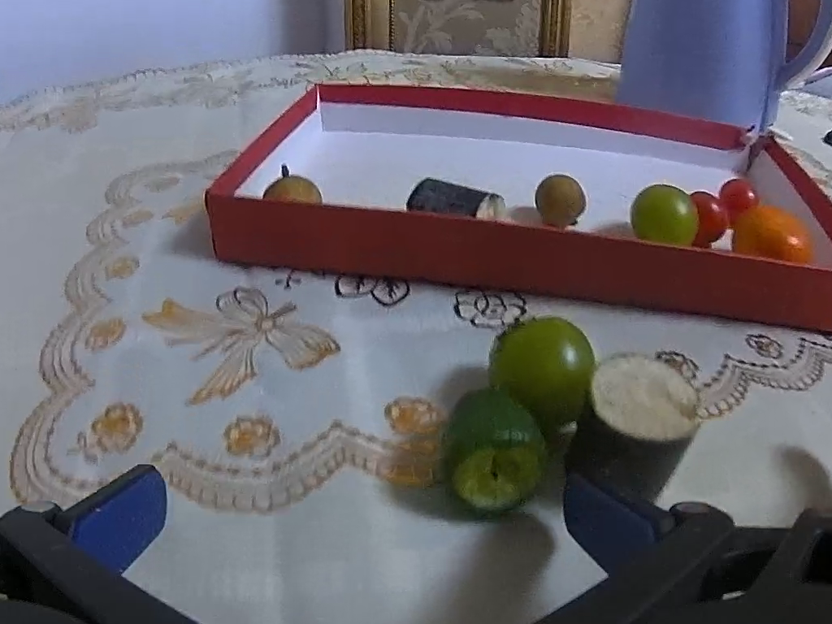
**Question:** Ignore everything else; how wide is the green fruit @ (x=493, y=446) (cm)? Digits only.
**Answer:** 3.0

